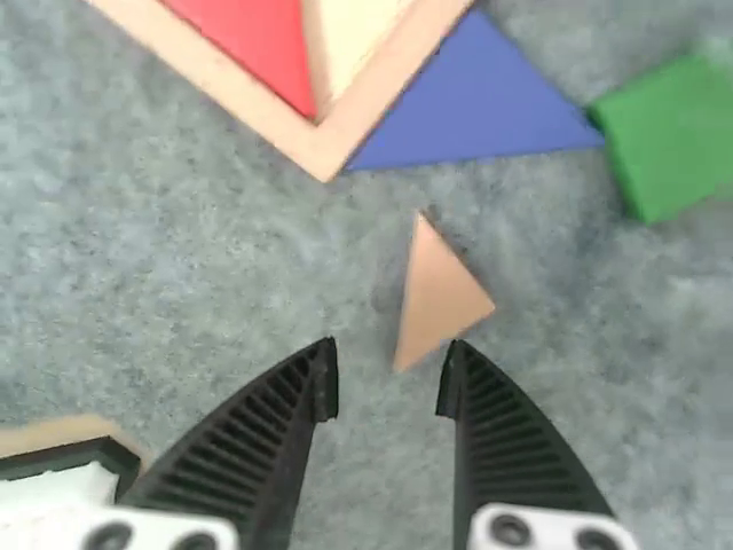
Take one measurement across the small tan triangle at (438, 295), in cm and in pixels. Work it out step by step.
True size ≈ 2.6 cm
Edges: (404, 291), (494, 304)
Size in pixels = √((494 − 404)² + (304 − 291)²) = 91 px
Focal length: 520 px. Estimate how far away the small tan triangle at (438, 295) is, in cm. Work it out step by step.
Depth = focal length × true size / size in pixels = 520 × 2.6 / 91 = 14.9 cm
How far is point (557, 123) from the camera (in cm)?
12.9
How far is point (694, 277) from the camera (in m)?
0.154
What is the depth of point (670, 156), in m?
0.136
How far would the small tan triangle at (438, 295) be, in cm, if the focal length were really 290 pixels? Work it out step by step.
Depth = focal length × true size / size in pixels = 290 × 2.6 / 91 = 8.3 cm
